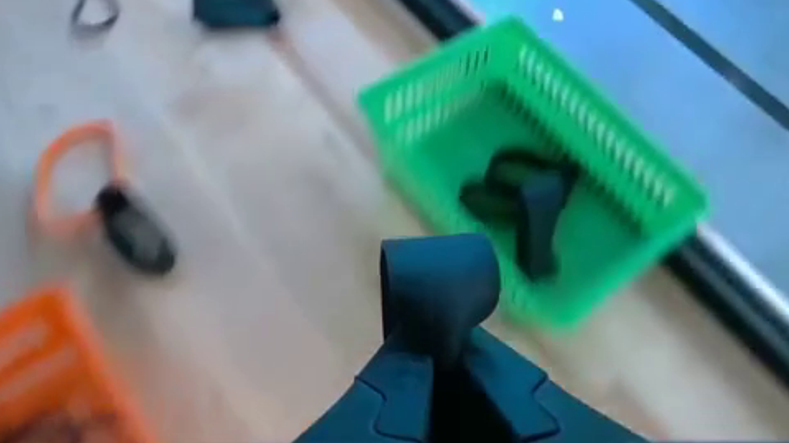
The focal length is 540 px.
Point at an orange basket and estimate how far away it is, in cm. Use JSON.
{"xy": [12, 399], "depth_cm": 24.1}
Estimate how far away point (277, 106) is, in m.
0.333
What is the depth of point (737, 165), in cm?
142.1
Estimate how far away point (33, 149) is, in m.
0.307
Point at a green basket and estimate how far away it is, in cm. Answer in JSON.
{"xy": [491, 94], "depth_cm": 33.7}
